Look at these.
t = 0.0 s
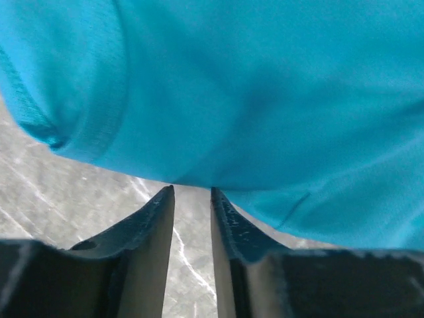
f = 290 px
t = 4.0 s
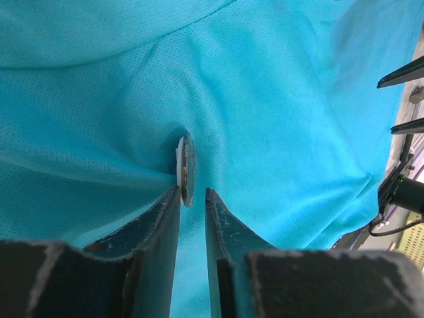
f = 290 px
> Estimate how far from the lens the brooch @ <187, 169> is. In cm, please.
Approx. 16.3cm
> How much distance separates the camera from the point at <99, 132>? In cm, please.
Approx. 13.2cm
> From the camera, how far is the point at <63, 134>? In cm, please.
Approx. 12.0cm
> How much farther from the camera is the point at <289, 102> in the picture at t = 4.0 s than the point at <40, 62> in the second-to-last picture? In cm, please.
11.0cm
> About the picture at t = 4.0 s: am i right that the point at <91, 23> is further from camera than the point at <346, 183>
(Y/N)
N
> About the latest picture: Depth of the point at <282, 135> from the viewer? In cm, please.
Approx. 24.9cm
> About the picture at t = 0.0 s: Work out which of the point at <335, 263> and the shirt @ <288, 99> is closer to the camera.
The point at <335, 263>
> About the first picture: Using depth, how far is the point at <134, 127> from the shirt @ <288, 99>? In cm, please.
Approx. 7.4cm
